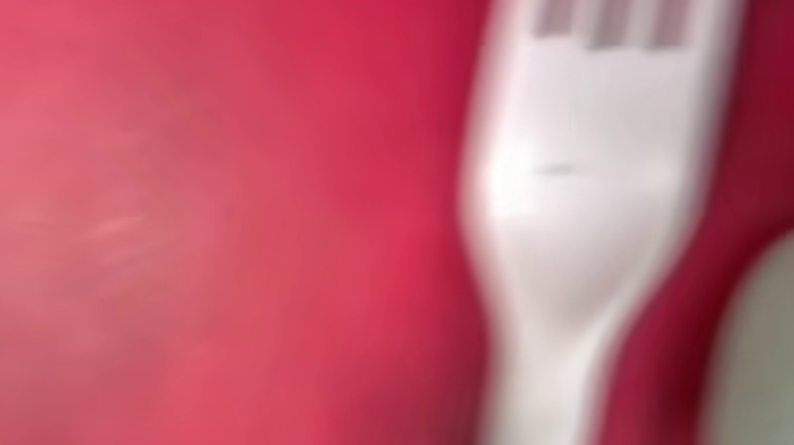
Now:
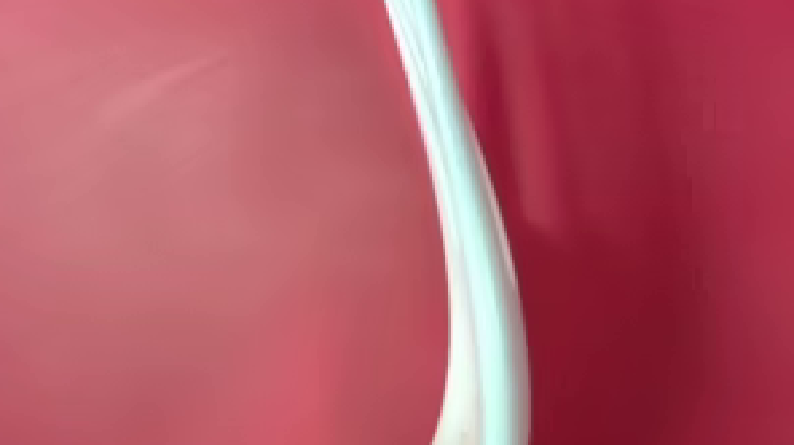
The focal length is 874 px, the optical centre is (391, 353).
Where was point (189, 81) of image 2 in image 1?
out of view
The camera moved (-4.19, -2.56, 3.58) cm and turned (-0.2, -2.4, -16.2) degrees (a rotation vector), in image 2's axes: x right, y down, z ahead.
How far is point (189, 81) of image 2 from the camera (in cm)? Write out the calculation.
Same point in image 1: out of view, so can't triangulate
Depth ≈ 9.1 cm
